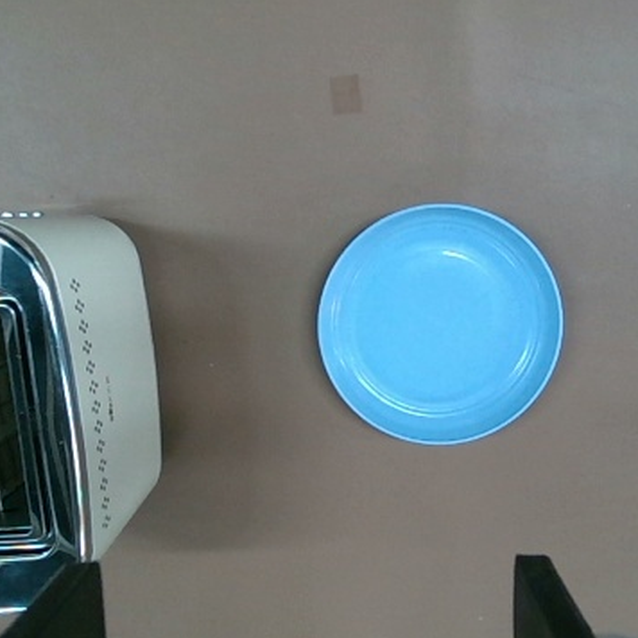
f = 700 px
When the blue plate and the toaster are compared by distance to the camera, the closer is the toaster.
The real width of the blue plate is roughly 20.0 cm.
